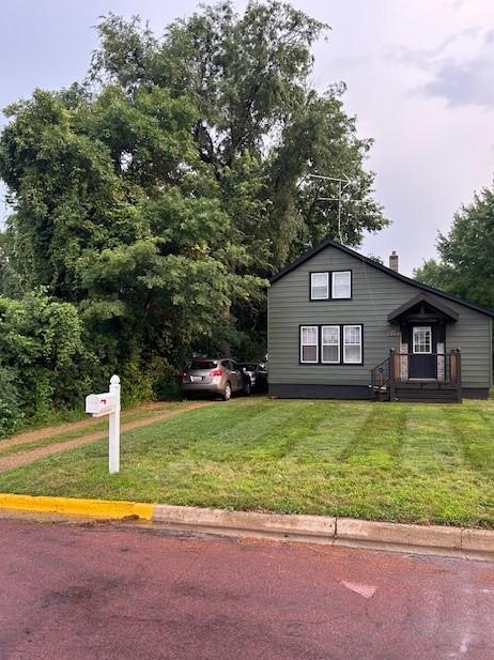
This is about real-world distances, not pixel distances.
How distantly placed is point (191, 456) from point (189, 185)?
43.8 feet

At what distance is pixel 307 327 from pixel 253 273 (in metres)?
5.94

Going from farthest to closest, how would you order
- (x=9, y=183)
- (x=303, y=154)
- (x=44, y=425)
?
1. (x=303, y=154)
2. (x=9, y=183)
3. (x=44, y=425)

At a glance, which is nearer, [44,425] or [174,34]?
[44,425]

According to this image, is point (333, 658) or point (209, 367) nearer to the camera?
point (333, 658)

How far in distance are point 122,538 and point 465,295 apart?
27.5 metres

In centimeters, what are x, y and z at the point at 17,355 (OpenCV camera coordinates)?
(-481, 54, 1154)

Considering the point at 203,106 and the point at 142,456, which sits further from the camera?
the point at 203,106

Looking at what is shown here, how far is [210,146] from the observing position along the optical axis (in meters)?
25.3

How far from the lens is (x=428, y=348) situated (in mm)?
18357

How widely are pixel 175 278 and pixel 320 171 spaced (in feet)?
38.9

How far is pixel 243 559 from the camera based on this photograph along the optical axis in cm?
454

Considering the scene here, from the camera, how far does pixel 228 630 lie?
337 centimetres

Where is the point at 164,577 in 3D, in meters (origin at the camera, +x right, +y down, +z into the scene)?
(-0.63, 1.89, 4.20)

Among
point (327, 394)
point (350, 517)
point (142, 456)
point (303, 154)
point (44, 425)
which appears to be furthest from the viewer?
point (303, 154)

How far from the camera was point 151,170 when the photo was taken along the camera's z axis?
18.4 meters

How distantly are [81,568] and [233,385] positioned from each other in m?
14.9

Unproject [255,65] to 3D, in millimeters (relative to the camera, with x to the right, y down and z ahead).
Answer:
(347, -11413, 23853)

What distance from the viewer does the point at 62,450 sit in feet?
29.1

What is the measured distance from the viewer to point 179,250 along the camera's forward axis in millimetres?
16449

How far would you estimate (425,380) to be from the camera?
17.2 meters

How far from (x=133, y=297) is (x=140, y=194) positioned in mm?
3636

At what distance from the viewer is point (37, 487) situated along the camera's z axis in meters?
6.46
